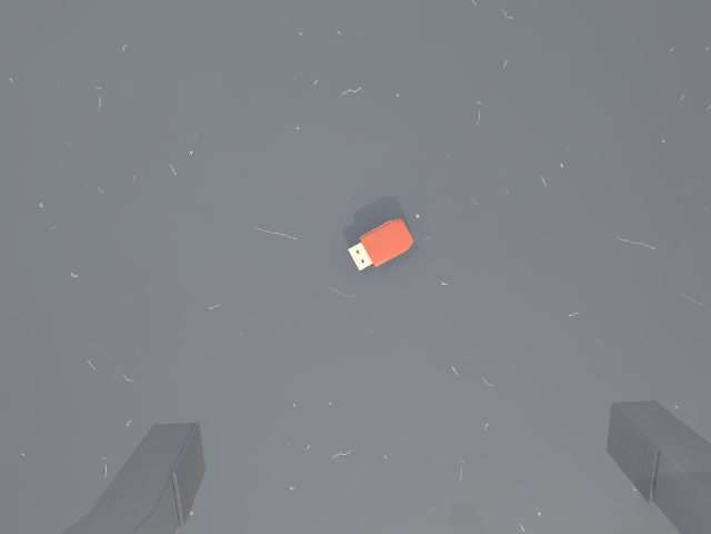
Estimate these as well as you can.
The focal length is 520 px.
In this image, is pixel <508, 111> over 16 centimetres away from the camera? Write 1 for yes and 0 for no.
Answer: 1
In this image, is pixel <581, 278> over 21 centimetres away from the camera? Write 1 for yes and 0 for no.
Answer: 1
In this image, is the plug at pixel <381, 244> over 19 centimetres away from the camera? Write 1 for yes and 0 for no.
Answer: 1
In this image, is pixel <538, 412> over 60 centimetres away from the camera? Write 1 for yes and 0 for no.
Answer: 0
